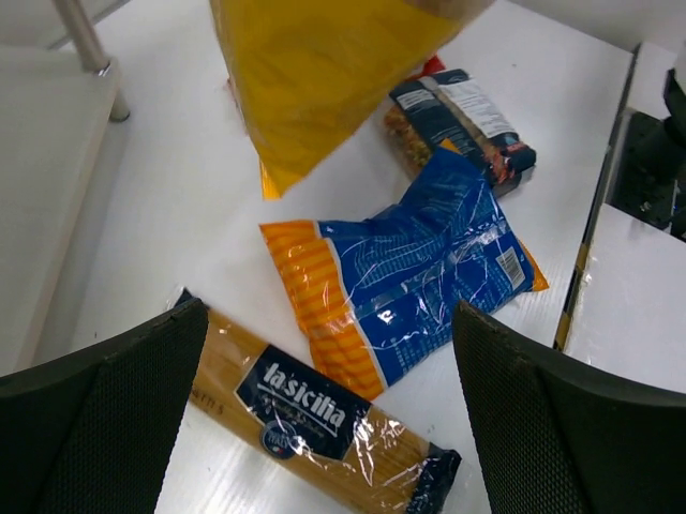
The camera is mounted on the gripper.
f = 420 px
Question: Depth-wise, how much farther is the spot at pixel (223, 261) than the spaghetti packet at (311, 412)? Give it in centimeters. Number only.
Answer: 8.5

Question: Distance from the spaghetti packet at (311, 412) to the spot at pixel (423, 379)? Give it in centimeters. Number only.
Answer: 11.6

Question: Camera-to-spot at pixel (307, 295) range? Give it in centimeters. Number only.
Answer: 36.6

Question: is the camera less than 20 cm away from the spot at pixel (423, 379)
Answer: No.

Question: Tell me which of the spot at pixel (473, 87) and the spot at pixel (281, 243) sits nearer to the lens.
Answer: spot at pixel (281, 243)

